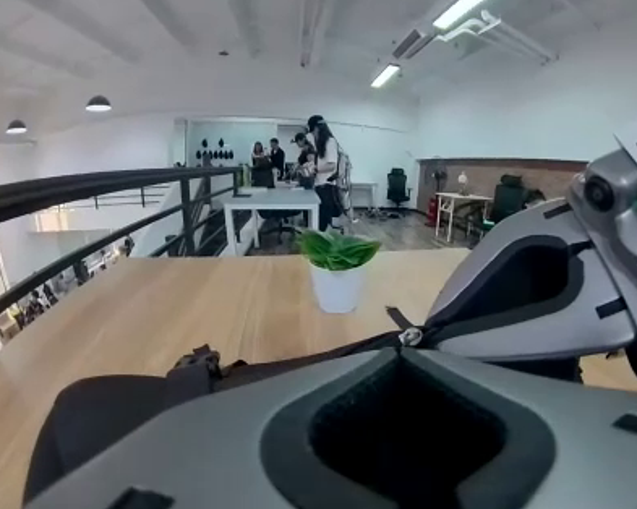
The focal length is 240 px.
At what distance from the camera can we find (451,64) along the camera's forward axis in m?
3.183

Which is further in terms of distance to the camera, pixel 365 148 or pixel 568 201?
pixel 365 148

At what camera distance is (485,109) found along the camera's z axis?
2.885 metres

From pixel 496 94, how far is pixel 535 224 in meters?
4.289

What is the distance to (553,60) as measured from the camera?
1.526 meters

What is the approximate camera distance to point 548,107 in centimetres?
180.4

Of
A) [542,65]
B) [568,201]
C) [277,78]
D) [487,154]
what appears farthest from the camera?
[277,78]

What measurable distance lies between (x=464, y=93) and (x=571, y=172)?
2580 millimetres

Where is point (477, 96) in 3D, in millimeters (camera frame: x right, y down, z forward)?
(2515, -2695, 3002)

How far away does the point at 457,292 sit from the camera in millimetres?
121

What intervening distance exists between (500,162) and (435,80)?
2671 mm

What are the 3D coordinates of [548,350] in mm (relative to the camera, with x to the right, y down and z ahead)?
(91, 44, 70)

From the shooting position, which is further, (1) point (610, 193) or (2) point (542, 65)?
(2) point (542, 65)

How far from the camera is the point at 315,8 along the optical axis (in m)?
2.576

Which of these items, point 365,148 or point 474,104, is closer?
point 474,104

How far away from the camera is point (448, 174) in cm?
413.1

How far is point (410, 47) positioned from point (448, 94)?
1822mm

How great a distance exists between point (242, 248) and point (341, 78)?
4.537m

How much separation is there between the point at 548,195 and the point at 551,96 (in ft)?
4.314

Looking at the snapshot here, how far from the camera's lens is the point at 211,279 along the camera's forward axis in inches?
24.24

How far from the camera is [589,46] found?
101.3 centimetres

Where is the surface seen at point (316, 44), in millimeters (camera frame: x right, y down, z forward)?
(-271, -3757, 3630)

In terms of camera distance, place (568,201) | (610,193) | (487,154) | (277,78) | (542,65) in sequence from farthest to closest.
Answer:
(277,78) > (487,154) > (542,65) > (568,201) > (610,193)
